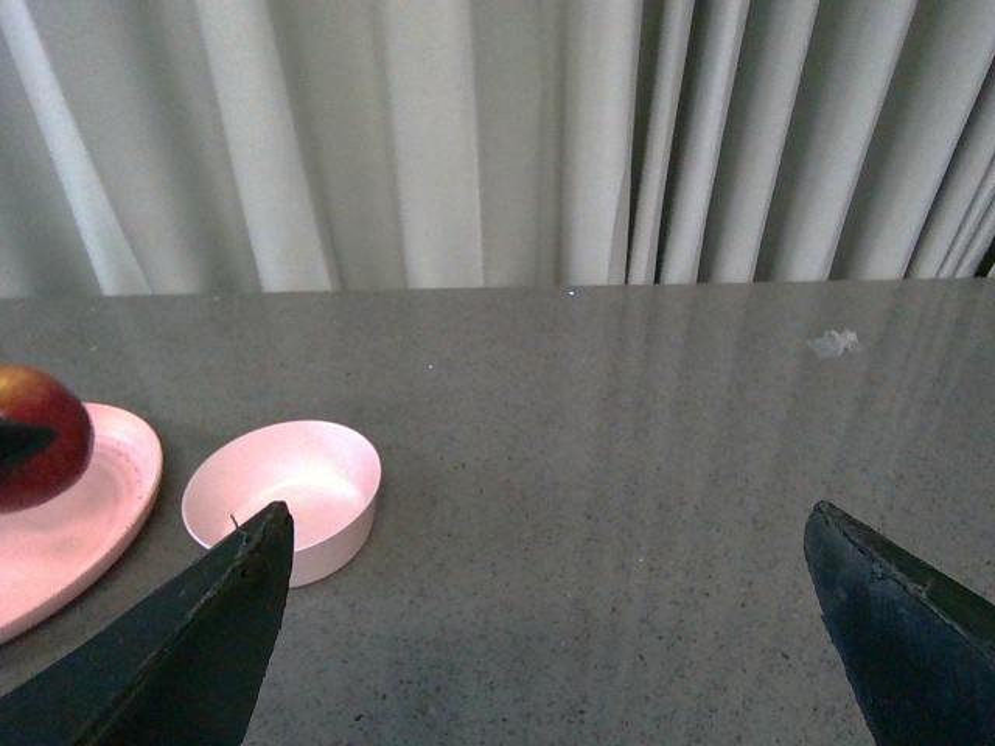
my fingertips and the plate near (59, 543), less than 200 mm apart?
No

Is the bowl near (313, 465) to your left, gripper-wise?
Yes

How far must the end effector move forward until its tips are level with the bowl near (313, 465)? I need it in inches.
10.7 in

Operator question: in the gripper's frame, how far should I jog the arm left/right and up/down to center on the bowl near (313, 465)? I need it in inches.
Left 5.5 in, down 8.0 in

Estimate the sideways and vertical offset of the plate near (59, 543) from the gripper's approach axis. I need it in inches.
Left 11.4 in, down 8.6 in

